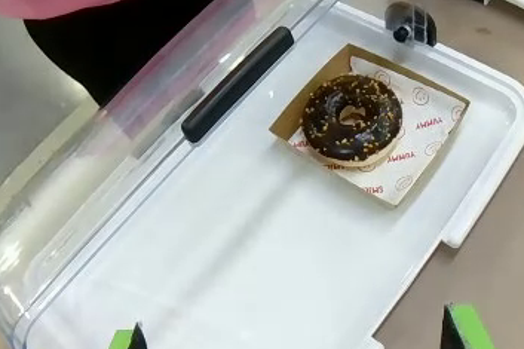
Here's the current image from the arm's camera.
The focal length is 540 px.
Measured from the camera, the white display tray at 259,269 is 461 millimetres away.
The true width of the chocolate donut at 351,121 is 89 millimetres.
